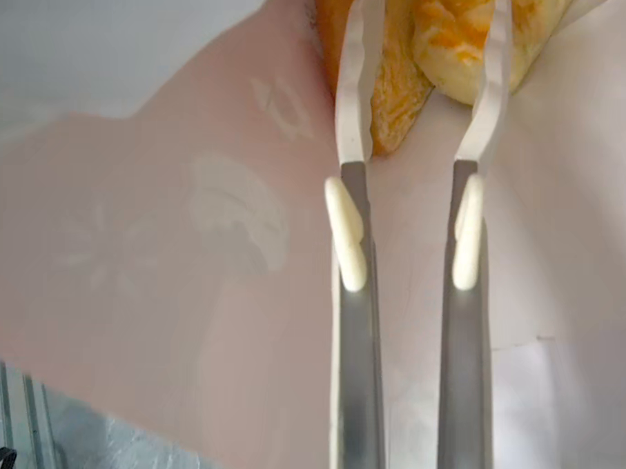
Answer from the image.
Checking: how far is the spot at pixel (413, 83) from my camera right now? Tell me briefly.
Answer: 22.7 centimetres or so.
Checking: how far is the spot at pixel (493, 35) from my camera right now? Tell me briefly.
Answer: 19.1 centimetres or so.
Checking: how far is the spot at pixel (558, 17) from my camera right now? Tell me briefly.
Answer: 20.2 centimetres or so.
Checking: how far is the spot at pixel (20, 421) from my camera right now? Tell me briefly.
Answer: 43.4 centimetres or so.
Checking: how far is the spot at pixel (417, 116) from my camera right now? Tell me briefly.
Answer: 24.1 centimetres or so.
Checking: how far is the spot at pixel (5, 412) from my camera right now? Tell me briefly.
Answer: 45.4 centimetres or so.
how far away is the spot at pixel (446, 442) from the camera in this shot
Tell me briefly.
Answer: Looks like 8.0 centimetres.
